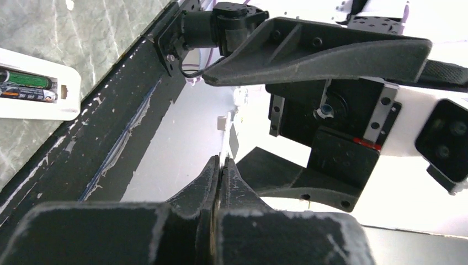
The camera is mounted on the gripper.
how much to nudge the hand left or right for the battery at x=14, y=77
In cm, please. Left: 15.1 cm
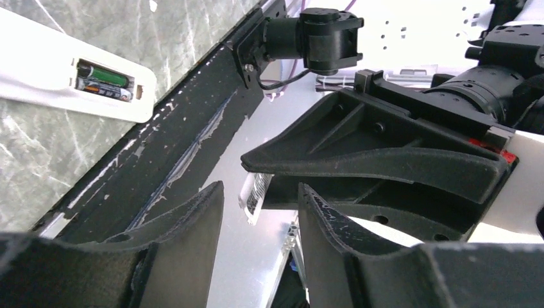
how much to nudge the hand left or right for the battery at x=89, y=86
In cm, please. Left: 12.4 cm
